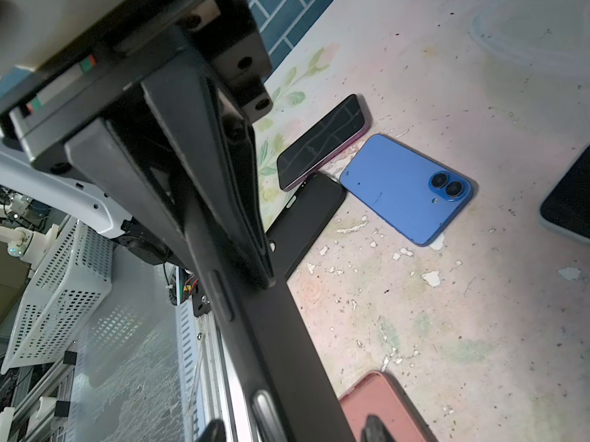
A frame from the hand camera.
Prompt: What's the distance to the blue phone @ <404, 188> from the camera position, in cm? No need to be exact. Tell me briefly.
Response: Somewhere near 34 cm.

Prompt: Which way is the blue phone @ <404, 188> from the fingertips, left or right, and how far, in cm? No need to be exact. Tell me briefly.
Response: It's 13 cm to the right.

